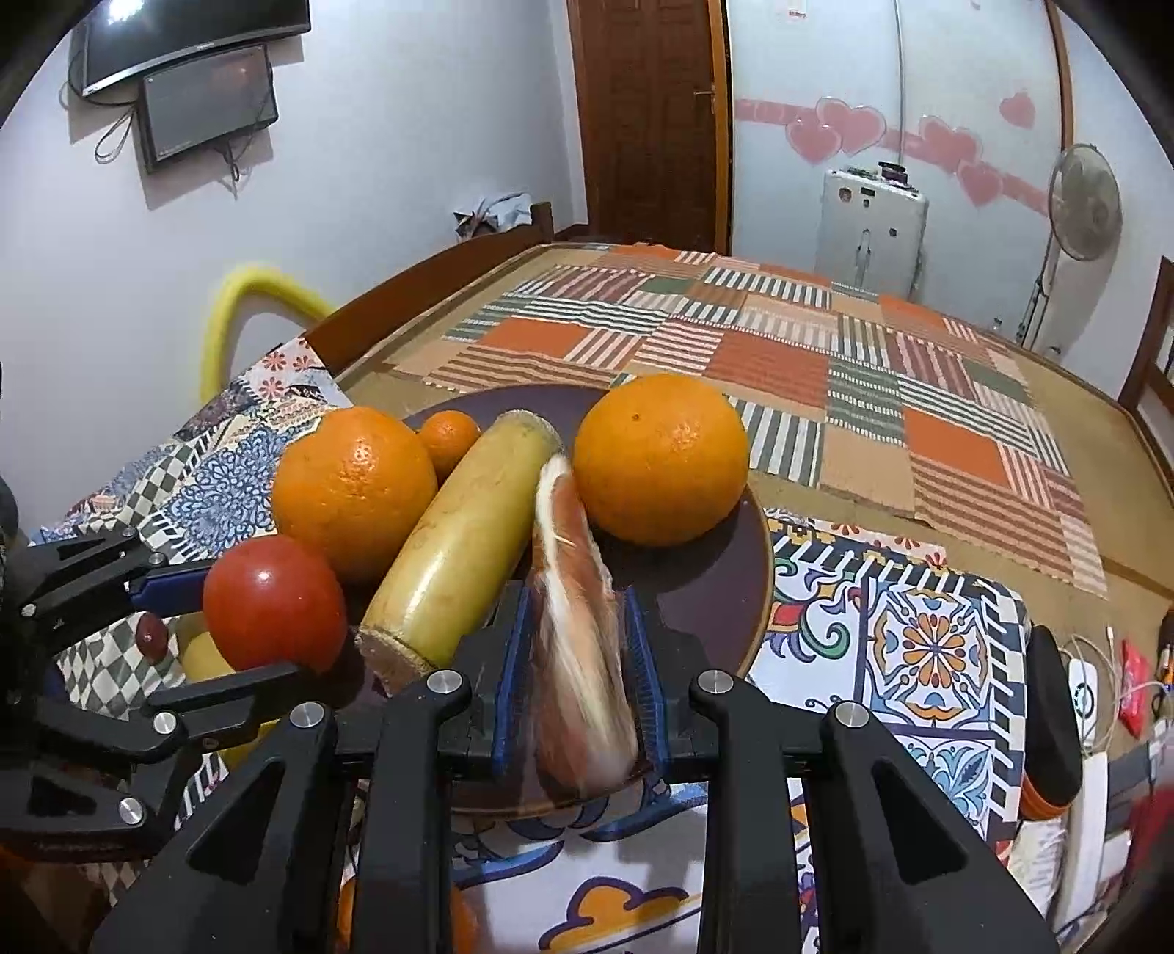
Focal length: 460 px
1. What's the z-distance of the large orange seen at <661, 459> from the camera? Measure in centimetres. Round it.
14
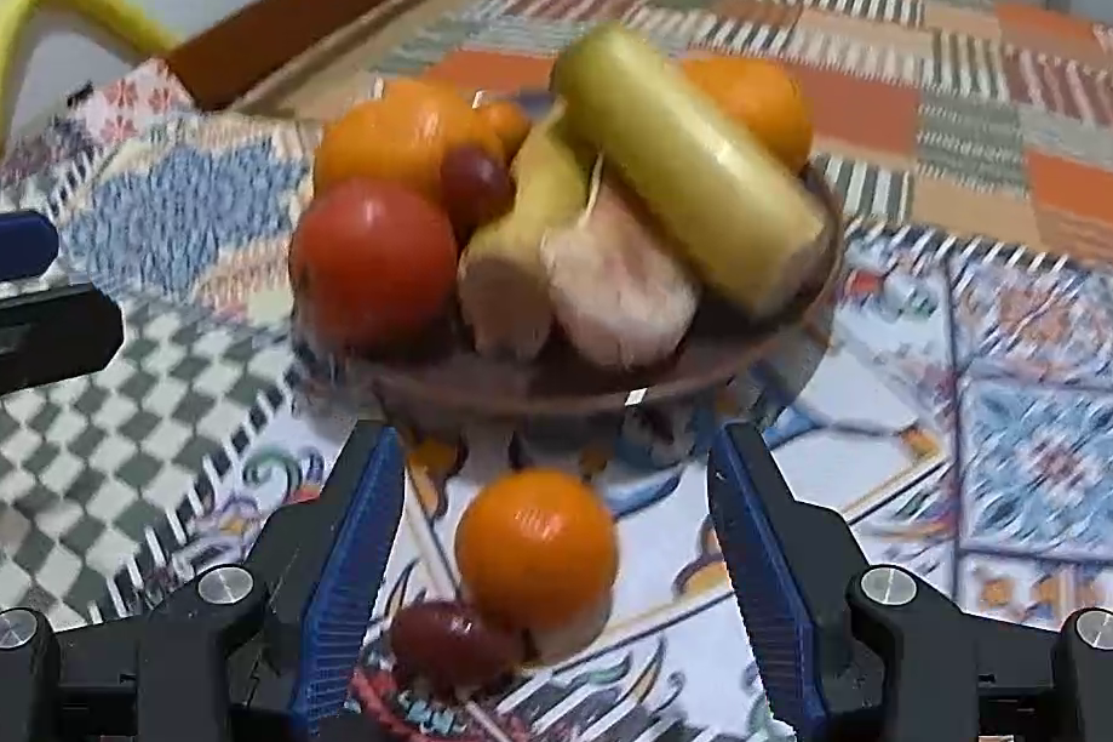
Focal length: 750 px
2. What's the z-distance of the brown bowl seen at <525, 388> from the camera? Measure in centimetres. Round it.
20
